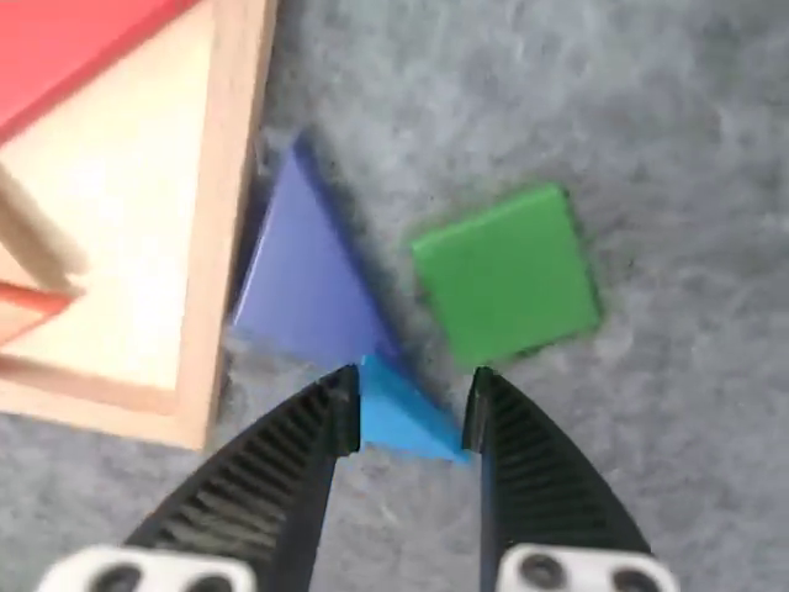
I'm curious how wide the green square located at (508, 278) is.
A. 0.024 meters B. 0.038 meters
B.
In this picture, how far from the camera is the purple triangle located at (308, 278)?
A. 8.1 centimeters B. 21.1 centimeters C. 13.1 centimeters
C.
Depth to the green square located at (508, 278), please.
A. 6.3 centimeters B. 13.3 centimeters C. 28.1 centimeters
B.
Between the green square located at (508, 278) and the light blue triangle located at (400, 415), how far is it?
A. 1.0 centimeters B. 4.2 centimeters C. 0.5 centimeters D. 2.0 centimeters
B.
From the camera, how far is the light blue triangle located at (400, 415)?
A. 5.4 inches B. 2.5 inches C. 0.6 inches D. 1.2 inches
A.
